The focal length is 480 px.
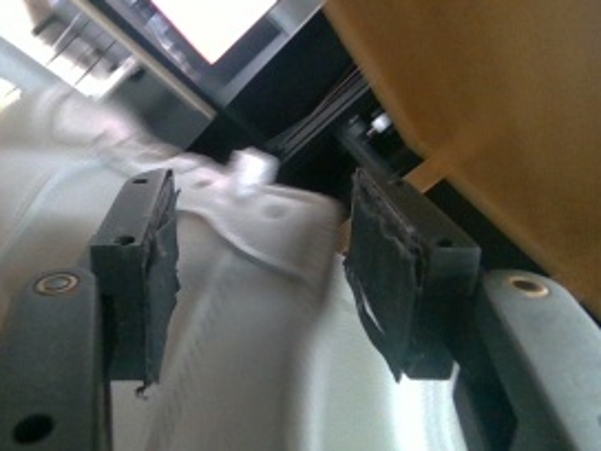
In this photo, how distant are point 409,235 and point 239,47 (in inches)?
67.75

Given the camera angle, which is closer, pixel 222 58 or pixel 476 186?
pixel 476 186

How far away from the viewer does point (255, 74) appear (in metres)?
1.568

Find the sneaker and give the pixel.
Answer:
[252, 383]

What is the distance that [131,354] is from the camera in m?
0.081

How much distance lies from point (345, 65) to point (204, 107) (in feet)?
1.554

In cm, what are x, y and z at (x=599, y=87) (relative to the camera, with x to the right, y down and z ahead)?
(7.5, -3.5, 13.2)

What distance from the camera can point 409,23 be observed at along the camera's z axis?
0.210 metres

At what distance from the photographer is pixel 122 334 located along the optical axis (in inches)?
3.17

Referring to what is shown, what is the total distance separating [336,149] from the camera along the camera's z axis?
162.8cm

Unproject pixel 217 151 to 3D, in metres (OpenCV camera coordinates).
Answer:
(-0.294, -0.261, 1.668)

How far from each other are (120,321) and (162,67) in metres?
1.455

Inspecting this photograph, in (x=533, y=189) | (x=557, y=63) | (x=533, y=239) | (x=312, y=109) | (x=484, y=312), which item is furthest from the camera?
(x=312, y=109)

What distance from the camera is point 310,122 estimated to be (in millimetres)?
1603

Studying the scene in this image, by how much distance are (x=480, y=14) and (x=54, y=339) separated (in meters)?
0.151

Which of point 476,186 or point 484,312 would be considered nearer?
point 484,312

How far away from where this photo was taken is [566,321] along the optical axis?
71 millimetres

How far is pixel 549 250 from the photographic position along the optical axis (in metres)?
0.310
